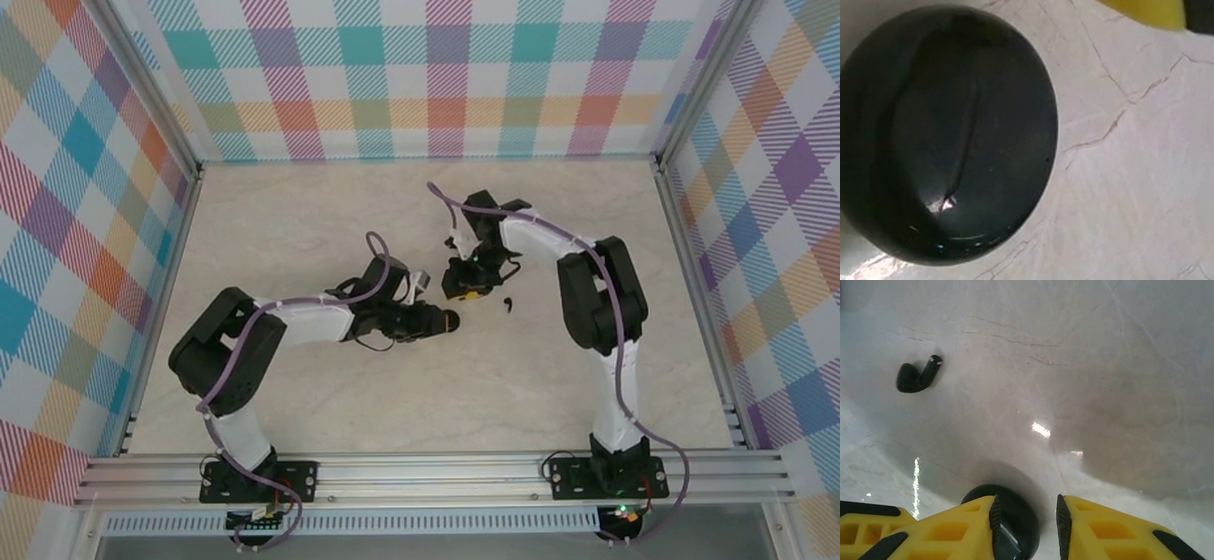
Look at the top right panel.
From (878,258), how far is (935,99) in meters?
0.039

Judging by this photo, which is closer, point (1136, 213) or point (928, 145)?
point (928, 145)

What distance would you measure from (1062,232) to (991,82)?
65mm

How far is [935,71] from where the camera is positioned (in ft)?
0.296

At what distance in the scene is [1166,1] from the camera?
2.42 inches

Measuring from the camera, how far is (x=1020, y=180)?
0.345 ft

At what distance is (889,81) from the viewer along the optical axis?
0.086 meters

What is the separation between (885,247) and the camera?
93mm

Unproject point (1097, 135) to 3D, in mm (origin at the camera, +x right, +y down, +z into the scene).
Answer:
(21, -1, 157)

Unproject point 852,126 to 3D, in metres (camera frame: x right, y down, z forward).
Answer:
(-0.028, -0.002, 0.086)

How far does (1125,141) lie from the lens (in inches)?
6.62

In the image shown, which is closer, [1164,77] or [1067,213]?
[1067,213]

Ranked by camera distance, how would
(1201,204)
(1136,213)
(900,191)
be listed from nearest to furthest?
(900,191) → (1136,213) → (1201,204)

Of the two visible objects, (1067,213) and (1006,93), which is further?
(1067,213)

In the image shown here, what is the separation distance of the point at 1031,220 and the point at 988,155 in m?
0.046

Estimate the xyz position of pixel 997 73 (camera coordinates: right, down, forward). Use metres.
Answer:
(-0.005, -0.012, 0.099)

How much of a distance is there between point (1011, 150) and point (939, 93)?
0.019m

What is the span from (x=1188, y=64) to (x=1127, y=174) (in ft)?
0.165

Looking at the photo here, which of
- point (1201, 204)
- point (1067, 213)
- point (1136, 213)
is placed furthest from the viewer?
point (1201, 204)

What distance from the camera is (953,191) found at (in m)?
0.094

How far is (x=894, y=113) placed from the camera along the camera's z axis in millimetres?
86

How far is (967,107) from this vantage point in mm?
95

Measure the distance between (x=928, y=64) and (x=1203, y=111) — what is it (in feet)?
0.468
